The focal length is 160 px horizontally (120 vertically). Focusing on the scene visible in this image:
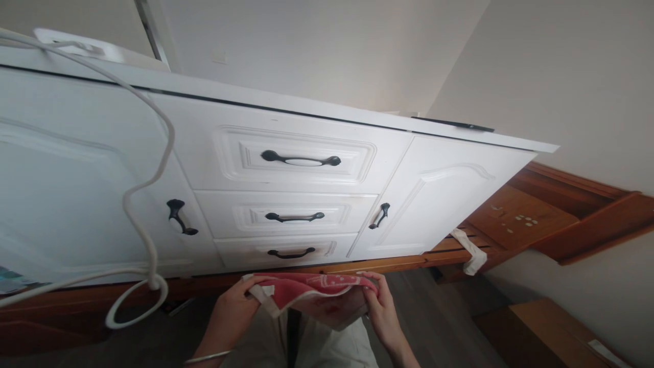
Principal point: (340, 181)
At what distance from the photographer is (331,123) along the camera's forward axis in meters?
0.258

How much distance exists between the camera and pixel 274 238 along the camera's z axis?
461mm

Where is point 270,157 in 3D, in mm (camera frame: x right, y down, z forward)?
(-119, -55, 270)

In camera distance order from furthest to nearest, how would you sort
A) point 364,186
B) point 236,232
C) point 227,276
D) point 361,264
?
point 361,264 → point 227,276 → point 236,232 → point 364,186

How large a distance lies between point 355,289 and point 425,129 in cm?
46.4

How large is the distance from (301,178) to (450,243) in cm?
107.0

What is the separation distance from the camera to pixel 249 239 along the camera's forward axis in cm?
44.4

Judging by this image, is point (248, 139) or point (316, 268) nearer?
point (248, 139)

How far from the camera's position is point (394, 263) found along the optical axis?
2.416 ft

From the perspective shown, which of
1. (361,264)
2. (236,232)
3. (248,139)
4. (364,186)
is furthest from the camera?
(361,264)

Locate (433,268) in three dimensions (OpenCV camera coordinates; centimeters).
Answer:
(71.9, 89.5, 122.7)

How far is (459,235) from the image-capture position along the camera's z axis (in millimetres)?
1005

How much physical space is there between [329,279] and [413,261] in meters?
0.609

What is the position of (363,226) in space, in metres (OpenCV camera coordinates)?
(0.071, 0.186, 0.493)

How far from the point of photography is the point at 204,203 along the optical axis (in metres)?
0.330

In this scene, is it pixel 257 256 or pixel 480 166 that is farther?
pixel 257 256

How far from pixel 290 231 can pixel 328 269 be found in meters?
0.365

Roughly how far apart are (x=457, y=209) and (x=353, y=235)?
37.2 centimetres

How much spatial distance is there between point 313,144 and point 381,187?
0.215 metres

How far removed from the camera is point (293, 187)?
33.9cm

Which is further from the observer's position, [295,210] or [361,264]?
[361,264]

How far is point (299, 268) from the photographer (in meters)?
0.670

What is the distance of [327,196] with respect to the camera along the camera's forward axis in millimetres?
380
